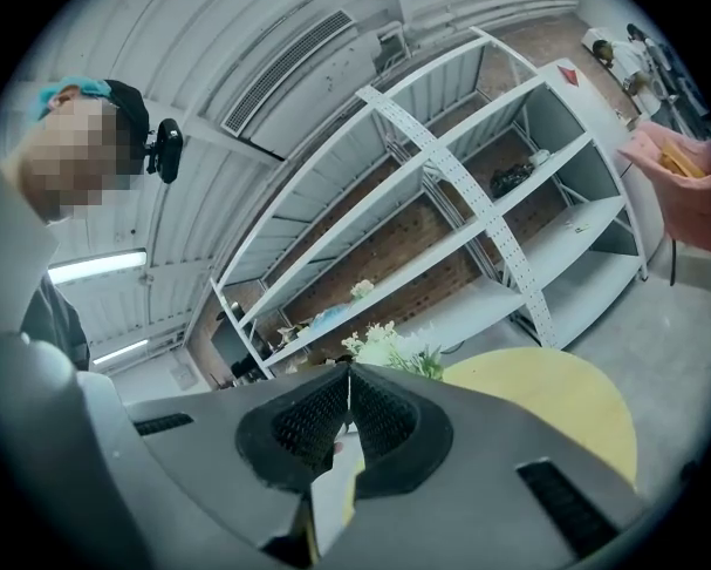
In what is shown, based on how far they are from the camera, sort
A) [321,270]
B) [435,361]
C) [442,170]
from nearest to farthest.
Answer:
1. [435,361]
2. [442,170]
3. [321,270]

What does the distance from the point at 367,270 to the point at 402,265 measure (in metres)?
0.311

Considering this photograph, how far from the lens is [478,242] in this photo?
115.7 centimetres

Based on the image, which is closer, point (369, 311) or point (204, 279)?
point (369, 311)

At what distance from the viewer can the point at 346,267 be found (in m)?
1.629

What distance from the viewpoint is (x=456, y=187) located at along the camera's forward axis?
2.212ft

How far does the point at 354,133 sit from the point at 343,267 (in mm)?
1082

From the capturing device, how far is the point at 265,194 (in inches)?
65.43

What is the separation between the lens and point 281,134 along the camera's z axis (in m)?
1.164

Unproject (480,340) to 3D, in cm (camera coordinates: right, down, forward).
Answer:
(96.7, 43.3, 118.2)

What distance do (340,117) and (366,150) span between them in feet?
2.256

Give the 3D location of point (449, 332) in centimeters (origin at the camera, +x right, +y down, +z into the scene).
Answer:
(52.4, 26.7, 91.5)

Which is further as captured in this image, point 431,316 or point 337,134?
point 431,316

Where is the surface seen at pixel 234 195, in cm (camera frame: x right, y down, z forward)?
(-145.6, -107.9, 174.7)

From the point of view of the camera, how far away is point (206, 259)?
2325mm

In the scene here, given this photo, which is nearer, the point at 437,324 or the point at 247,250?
the point at 437,324

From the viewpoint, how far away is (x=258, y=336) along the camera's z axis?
1.606m

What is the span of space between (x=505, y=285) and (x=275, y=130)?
203.4 centimetres

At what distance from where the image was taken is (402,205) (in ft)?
4.256

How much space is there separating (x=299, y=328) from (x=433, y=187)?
5.112ft

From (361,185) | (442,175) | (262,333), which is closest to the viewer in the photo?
(442,175)

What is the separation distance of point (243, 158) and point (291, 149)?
0.546 metres

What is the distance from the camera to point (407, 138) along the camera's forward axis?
116.8 centimetres
